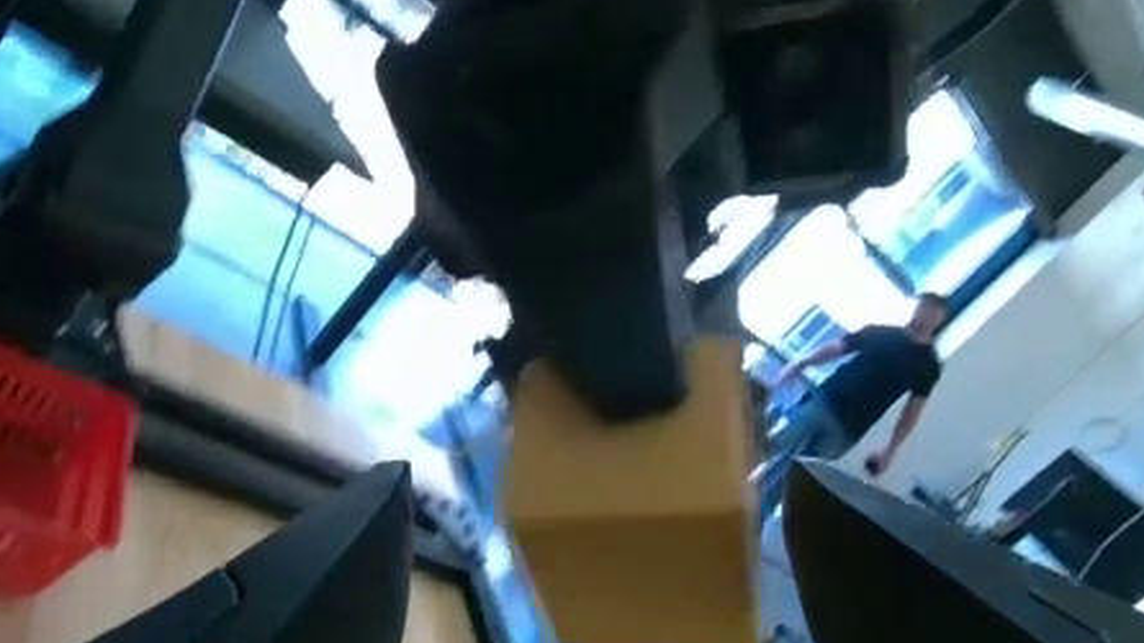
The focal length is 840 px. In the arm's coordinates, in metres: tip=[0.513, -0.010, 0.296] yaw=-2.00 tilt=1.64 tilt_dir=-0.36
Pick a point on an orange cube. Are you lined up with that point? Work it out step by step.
Orange cube: pixel (641, 518)
Where the gripper would land if lowered straight down: (613, 495)
Gap right in the image ≈ 0.001 m
Gap up in the image ≈ -0.011 m
Image right, in the arm's axes = (cos(yaw), sin(yaw)) = (cos(-2.00), sin(-2.00)) = (-0.416, -0.909)
Image up, in the arm's axes = (-sin(yaw), cos(yaw)) = (0.909, -0.416)
Move = gap right × image right + gap up × image up = 0.001 × (-0.416, -0.909) + (-0.011) × (0.909, -0.416) = (-0.010, 0.004) m
New position = tip + move = (0.513, -0.010) + (-0.010, 0.004) = (0.503, -0.006) m
Length of the move = √((-0.010)² + 0.004²) = 0.011 m
Lined up (within 0.02 m)? 0.011 < 0.02, so yes
